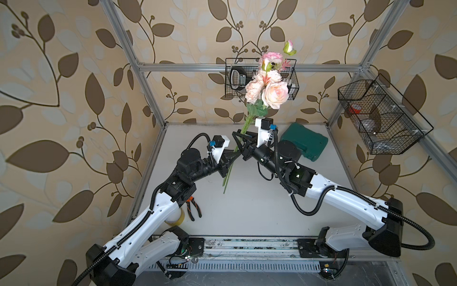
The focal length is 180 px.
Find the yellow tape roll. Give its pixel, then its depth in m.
(179, 221), 0.805 m
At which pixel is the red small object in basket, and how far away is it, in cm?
(351, 109), 83.4 cm
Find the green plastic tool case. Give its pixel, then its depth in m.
(317, 143), 1.051 m
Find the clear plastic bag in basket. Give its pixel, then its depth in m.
(368, 125), 0.811 m
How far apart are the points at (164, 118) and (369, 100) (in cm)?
122.0
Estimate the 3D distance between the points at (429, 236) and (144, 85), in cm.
125.1
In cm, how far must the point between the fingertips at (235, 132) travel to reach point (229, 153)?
7.8
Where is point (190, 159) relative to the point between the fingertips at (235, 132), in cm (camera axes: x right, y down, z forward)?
-13.0, 8.4, -11.7
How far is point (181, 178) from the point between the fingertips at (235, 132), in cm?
23.7
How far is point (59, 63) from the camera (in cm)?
54.6
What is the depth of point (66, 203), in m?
0.570
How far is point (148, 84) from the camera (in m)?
1.028
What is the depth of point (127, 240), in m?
0.415
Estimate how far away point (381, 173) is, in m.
0.836
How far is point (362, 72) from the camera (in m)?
0.923
